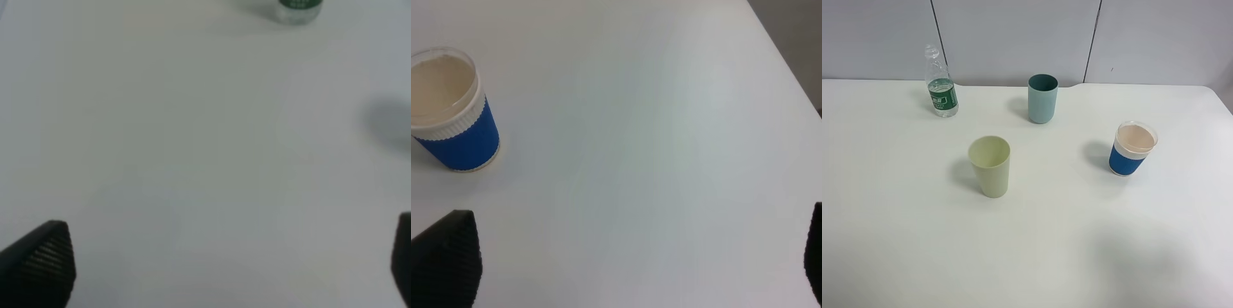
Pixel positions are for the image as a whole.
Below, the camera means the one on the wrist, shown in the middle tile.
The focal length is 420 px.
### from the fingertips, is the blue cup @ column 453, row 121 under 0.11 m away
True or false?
false

